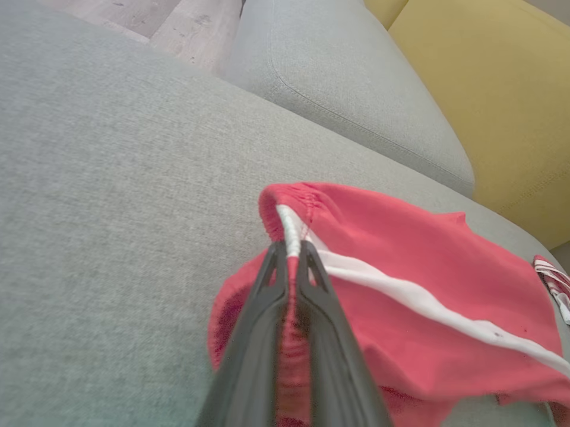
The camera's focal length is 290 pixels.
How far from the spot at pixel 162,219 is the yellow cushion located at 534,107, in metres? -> 0.825
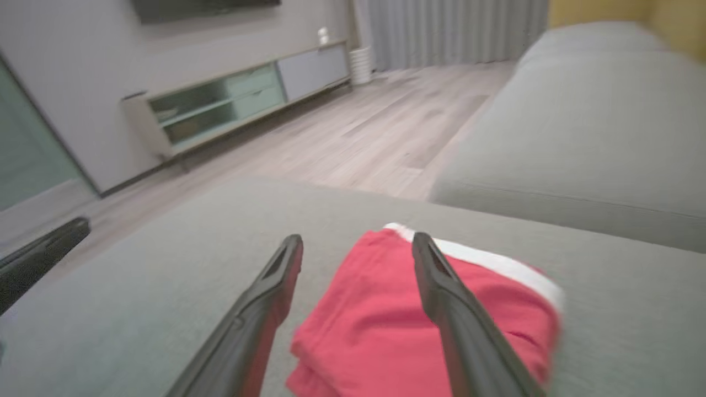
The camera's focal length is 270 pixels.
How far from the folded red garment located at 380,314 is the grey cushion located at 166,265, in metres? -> 0.323
